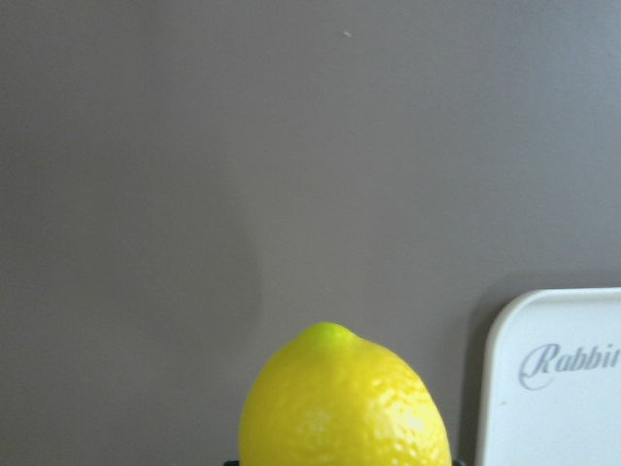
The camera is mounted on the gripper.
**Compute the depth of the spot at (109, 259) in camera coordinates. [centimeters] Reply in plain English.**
The scene depth at the spot at (109, 259) is 20.7 cm.

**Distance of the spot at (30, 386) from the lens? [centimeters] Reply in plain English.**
The range from the camera to the spot at (30, 386) is 20.3 cm.

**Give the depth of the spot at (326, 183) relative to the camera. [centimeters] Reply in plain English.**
The depth of the spot at (326, 183) is 23.0 cm.

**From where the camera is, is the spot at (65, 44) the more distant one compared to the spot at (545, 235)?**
Nope.

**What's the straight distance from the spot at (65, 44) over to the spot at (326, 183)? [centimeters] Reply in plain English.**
As the crow flies, the spot at (65, 44) to the spot at (326, 183) is 13.2 cm.

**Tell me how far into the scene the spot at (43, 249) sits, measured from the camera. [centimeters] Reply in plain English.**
The camera is separated from the spot at (43, 249) by 20.0 cm.

